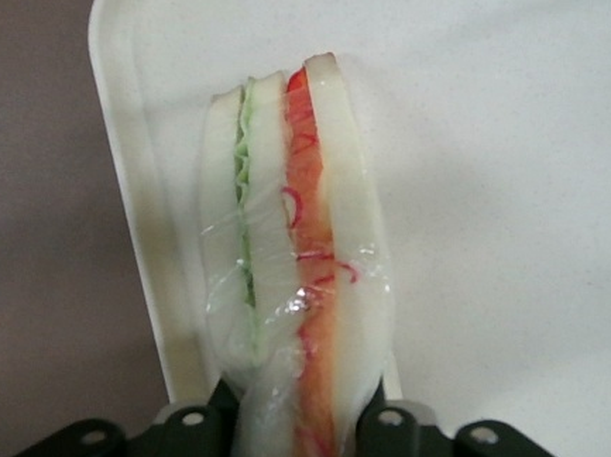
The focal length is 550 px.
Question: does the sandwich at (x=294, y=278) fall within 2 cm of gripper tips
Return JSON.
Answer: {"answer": false}

